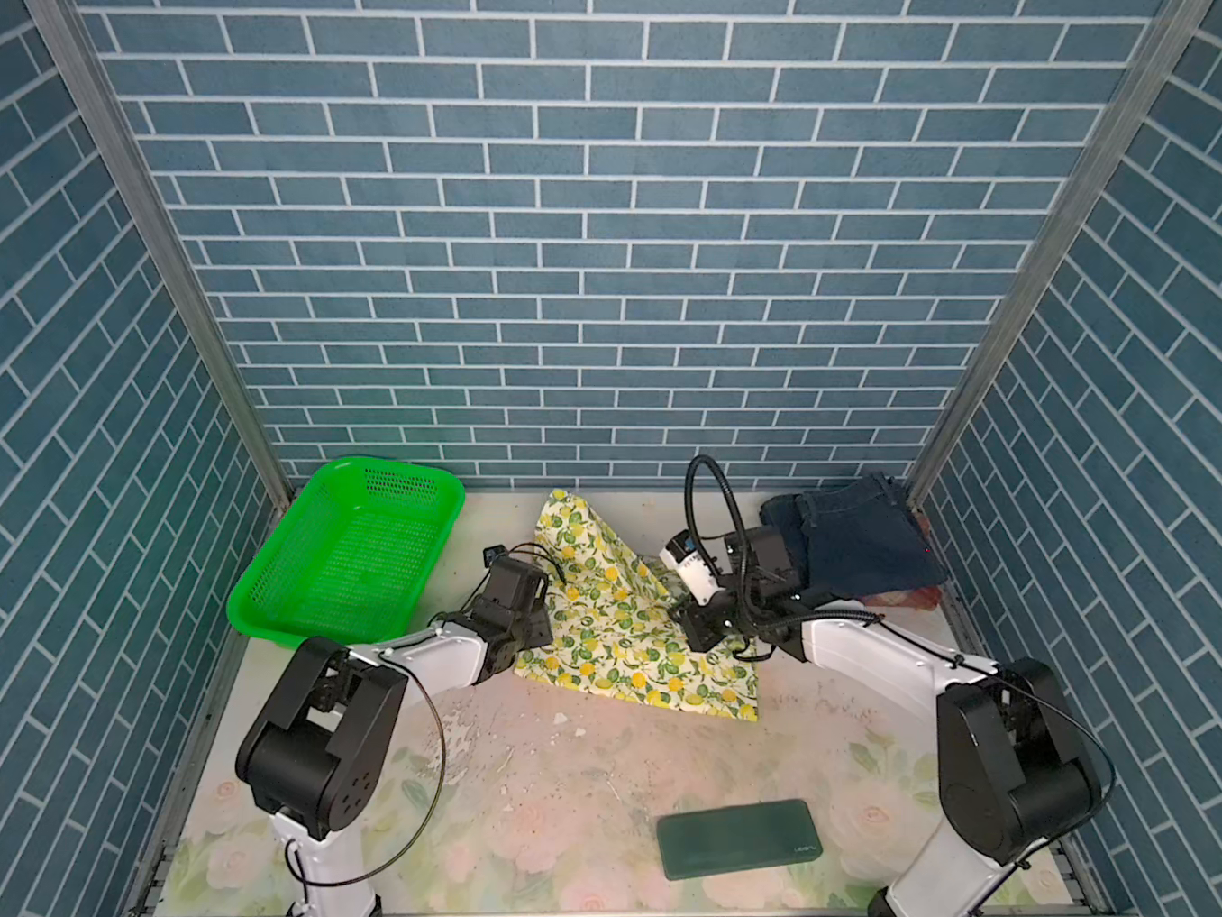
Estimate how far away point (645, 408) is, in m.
1.138
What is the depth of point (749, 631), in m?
0.789
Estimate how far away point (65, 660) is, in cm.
72.9
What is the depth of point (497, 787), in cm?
88.5
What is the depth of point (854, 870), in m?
0.825
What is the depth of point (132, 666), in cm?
84.8
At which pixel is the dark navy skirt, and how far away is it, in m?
(867, 536), 1.094 m
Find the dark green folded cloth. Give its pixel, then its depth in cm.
(779, 831), 84.1 cm
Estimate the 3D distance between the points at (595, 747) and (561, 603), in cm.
24.6
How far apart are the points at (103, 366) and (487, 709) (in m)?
0.652
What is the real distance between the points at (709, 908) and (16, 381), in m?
0.953
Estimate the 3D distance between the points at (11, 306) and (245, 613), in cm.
46.3
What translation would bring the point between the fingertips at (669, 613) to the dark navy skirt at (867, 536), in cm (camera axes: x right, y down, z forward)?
35.0, -11.2, 15.8
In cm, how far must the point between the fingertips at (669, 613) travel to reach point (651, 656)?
9.5
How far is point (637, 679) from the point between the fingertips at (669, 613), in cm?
11.8
